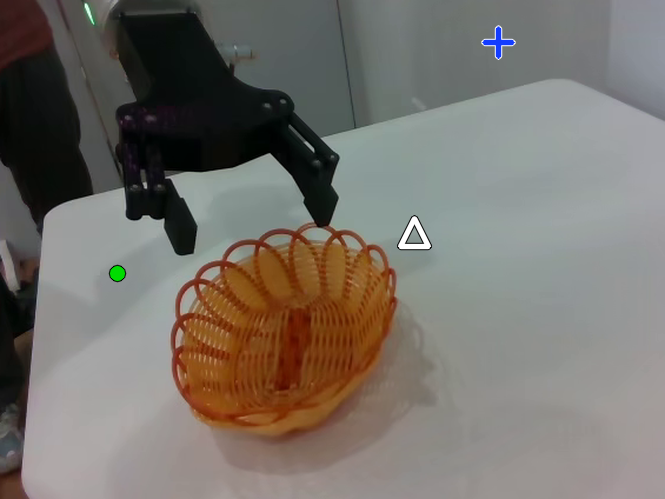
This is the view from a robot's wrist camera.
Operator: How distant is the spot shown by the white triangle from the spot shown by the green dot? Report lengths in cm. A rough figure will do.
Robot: around 25 cm
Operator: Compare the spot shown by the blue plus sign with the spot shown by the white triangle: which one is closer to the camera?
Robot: the spot shown by the white triangle
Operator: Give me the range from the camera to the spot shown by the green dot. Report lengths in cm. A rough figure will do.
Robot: around 60 cm
